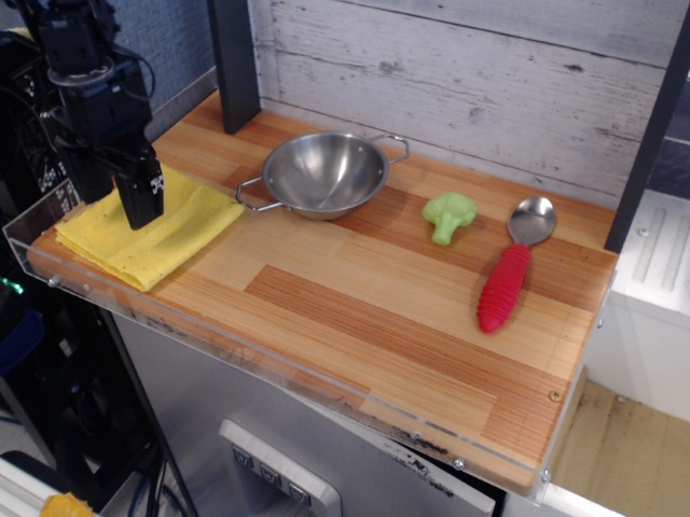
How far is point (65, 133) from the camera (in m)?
0.465
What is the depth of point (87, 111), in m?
0.415
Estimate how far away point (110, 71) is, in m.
0.411
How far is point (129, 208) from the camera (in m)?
0.448
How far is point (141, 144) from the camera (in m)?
0.426
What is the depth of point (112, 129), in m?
0.434
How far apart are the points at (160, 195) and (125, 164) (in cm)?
3.2
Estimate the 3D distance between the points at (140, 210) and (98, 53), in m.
0.104
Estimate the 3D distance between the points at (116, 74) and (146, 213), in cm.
9.7
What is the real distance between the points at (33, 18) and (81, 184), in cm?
12.6
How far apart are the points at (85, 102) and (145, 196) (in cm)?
7.4
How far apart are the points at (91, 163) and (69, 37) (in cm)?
11.4
